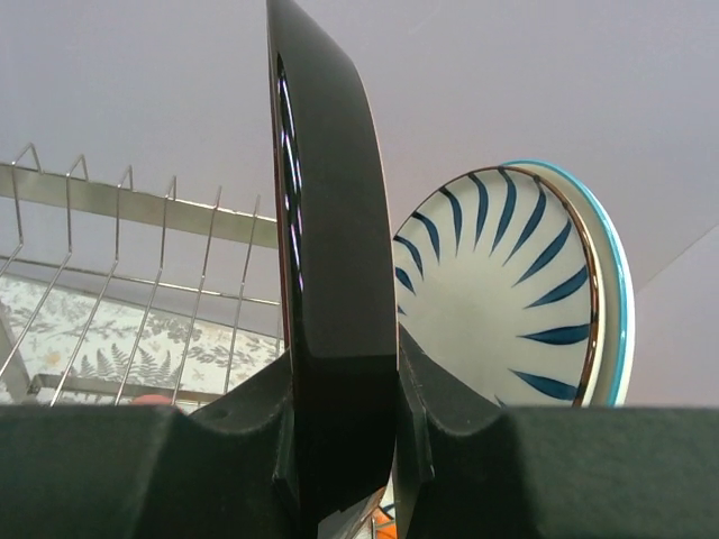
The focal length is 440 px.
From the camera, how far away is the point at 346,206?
0.300 ft

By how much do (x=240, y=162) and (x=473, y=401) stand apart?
1.616ft

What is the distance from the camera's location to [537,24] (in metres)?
0.406

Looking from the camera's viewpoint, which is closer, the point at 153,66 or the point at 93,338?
the point at 153,66

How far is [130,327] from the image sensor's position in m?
0.638

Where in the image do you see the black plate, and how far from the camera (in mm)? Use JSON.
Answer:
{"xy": [327, 225], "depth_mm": 89}

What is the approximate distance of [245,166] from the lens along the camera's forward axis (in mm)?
522

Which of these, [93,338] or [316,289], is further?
[93,338]

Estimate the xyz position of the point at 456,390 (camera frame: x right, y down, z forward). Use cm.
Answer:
(1.9, 2.3, 8.7)

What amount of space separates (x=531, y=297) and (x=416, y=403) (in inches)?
5.94

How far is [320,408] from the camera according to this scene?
0.279 feet

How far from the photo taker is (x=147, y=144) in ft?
1.668

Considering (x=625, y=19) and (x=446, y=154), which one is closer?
(x=625, y=19)

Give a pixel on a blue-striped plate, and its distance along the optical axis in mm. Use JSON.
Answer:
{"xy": [506, 292], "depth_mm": 229}

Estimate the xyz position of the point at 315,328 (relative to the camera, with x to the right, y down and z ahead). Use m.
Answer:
(-0.009, 0.010, 0.084)

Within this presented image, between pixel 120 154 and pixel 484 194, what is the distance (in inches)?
17.63

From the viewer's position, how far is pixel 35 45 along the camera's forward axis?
0.439 m

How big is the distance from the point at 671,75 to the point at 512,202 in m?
0.325

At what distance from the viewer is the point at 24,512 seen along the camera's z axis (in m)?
0.029
